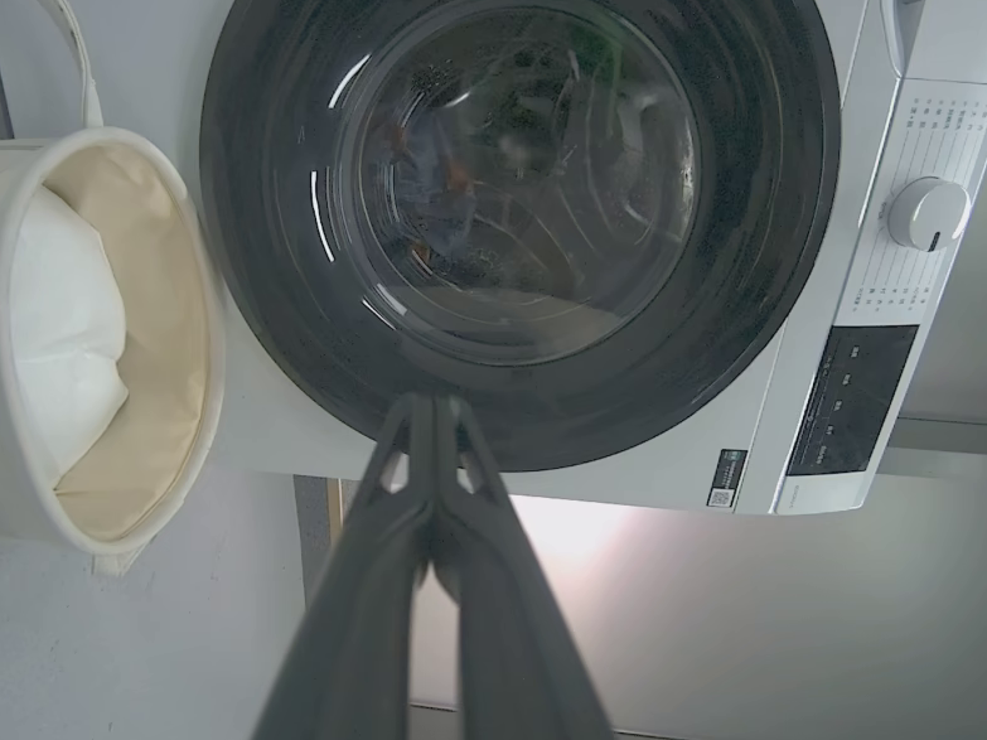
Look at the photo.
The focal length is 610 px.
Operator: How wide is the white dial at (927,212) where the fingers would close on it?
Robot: About 54 mm across.
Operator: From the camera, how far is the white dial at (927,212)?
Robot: 454 mm, roughly.
